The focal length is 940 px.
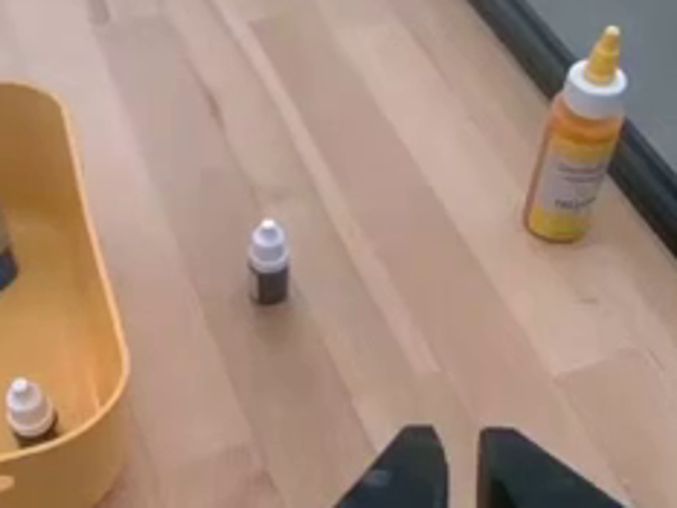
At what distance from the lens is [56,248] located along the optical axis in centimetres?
47.3

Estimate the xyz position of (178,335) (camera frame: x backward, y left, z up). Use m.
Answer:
(-0.448, 0.075, -0.039)

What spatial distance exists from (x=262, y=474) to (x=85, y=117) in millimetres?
256

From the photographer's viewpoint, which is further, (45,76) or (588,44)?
(588,44)

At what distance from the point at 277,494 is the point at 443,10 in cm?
37.4

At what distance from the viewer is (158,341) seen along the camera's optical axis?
445 mm

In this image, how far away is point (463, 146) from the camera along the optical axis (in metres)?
0.55

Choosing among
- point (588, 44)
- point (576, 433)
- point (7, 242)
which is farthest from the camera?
point (588, 44)

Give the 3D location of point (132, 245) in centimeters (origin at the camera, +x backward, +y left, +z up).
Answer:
(-48.6, 10.5, 0.4)

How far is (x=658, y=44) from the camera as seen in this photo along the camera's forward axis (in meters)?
2.04

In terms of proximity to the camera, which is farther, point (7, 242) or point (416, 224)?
point (416, 224)

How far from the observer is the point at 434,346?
449 millimetres

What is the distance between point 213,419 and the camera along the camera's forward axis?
417mm

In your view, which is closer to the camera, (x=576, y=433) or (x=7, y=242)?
(x=576, y=433)

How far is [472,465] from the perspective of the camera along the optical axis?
0.41 m

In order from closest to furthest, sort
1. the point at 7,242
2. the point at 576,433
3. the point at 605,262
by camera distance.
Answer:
the point at 576,433 < the point at 7,242 < the point at 605,262

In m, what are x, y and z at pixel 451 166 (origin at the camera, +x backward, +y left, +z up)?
(-0.537, -0.064, 0.048)

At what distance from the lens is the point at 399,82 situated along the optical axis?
1.927 feet

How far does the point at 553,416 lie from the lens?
0.42 meters

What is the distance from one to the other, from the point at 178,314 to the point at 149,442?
2.85 inches

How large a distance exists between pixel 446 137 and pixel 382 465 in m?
0.47

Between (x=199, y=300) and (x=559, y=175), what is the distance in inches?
7.37
